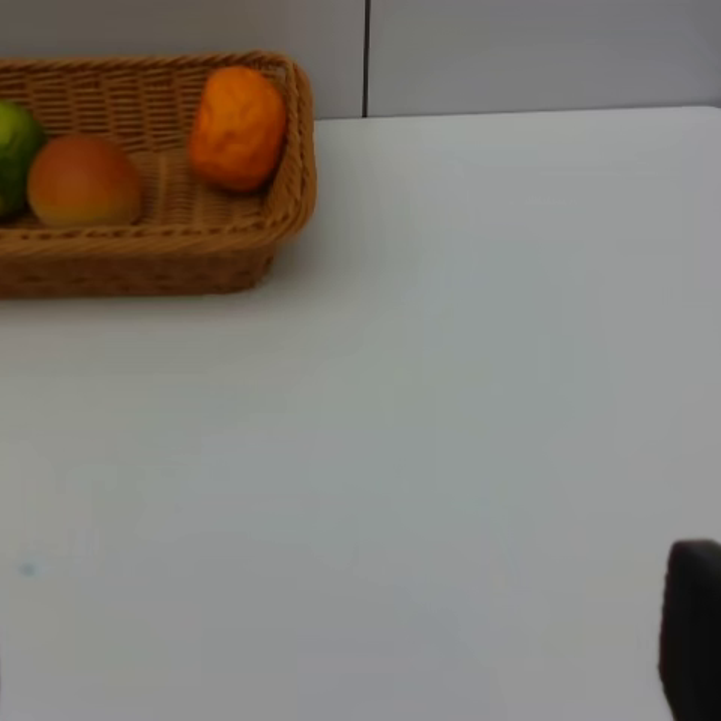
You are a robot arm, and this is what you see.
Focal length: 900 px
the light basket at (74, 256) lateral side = left
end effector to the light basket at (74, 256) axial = 37.5 cm
